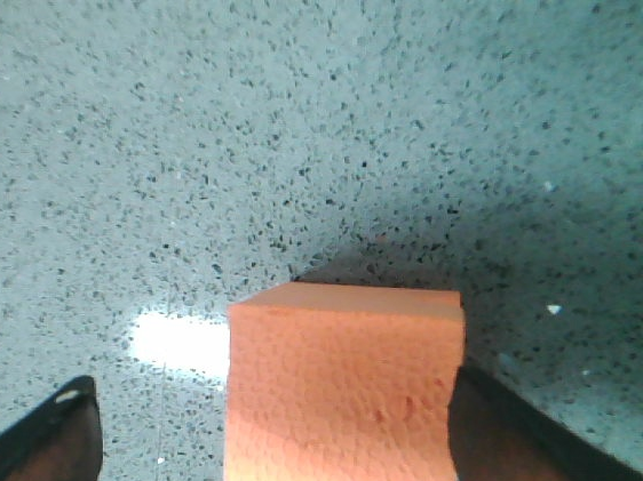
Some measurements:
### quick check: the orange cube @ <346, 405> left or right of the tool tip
Right.

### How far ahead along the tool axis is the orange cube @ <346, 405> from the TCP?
1.9 cm.

